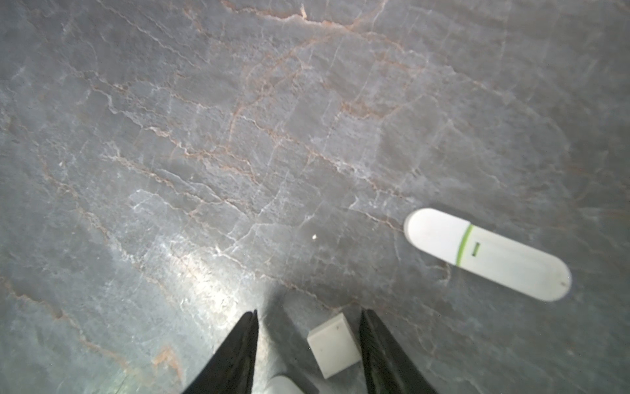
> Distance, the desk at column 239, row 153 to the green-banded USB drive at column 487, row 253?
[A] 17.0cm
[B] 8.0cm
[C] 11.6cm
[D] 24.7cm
C
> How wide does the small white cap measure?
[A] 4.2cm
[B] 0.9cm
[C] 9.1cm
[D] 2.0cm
D
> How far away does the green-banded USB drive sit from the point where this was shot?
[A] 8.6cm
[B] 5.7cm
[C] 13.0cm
A
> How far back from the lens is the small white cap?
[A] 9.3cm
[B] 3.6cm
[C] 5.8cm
A
